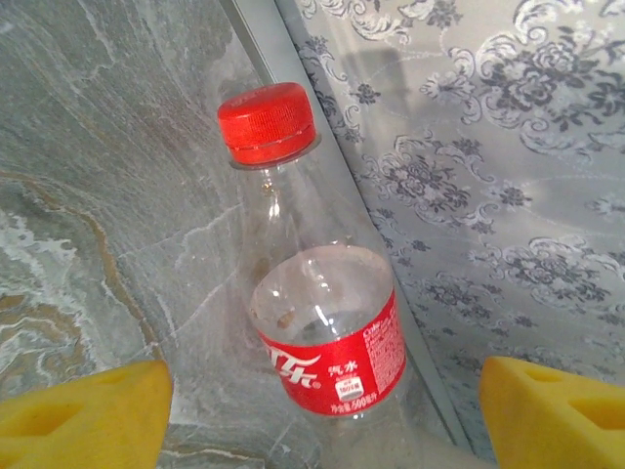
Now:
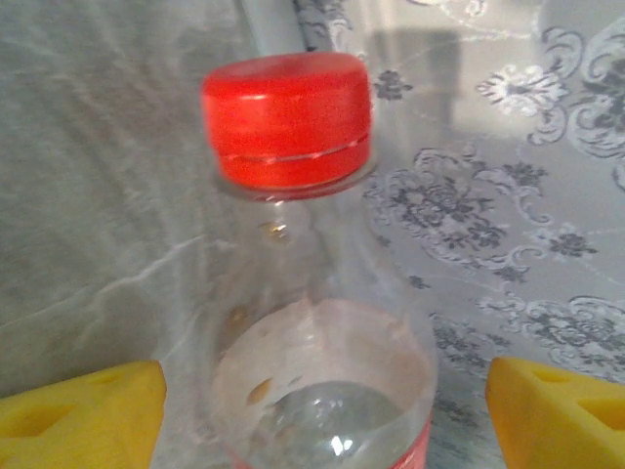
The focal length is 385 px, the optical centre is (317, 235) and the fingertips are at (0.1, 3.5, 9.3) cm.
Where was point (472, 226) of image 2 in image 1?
[445, 191]
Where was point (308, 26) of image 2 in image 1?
[306, 60]
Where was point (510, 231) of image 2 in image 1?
[471, 191]
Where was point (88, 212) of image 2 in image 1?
[177, 188]
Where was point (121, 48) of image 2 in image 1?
[190, 98]
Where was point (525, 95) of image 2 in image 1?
[450, 91]
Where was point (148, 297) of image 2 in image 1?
[213, 241]
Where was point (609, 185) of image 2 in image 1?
[521, 147]
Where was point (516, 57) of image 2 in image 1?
[437, 67]
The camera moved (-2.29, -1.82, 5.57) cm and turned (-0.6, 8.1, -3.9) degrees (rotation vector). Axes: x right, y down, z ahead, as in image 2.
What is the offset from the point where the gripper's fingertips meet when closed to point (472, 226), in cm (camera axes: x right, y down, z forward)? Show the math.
Match in image 1: (445, 191)
Lens distortion: small
With the camera's turn undone = (445, 191) rotated by (0.6, -8.1, 3.9) degrees = (390, 195)
Shift in x = 390 - 472 = -82 px
Pixels from centre = 390 - 317 = 73 px
Depth = (focal length * move right - pixels from centre * move ahead) / shift = (385 * (-2.29) - 73 * 5.57) / (-82) = (-881.65 - 406.61) / (-82) = -1288.26 / (-82) = 15.7 cm
Right of the camera = (x - centre x) * depth / focal length = (472 - 317) * 15.7 / 385 = 6.3 cm
Down from the camera = (y - centre y) * depth / focal length = (226 - 235) * 15.7 / 385 = -0.4 cm
From the fingertips = (right, down, depth) - fingertips = (6.3, -0.4, 15.7) - (0.1, 3.5, 9.3) = (6.2, -3.9, 6.4) cm
Between the fingers? no
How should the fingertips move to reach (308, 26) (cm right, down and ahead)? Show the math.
Match in image 1: (306, 60)
Lens distortion: small
With the camera's turn undone = (306, 60) rotated by (0.6, -8.1, 3.9) degrees = (263, 51)
Shift in x = 263 - 308 = -45 px
Pixels from centre = 263 - 317 = -54 px
Depth = (focal length * move right - pixels from centre * move ahead) / shift = (385 * (-2.29) - (-54) * 5.57) / (-45) = (-881.65 - (-300.78)) / (-45) = -580.87 / (-45) = 12.9 cm
Right of the camera = (x - centre x) * depth / focal length = (308 - 317) * 12.9 / 385 = -0.3 cm
Down from the camera = (y - centre y) * depth / focal length = (26 - 235) * 12.9 / 385 = -7.0 cm
From the fingertips = (right, down, depth) - fingertips = (-0.3, -7.0, 12.9) - (0.1, 3.5, 9.3) = (-0.4, -10.5, 3.6) cm
Between the fingers? no
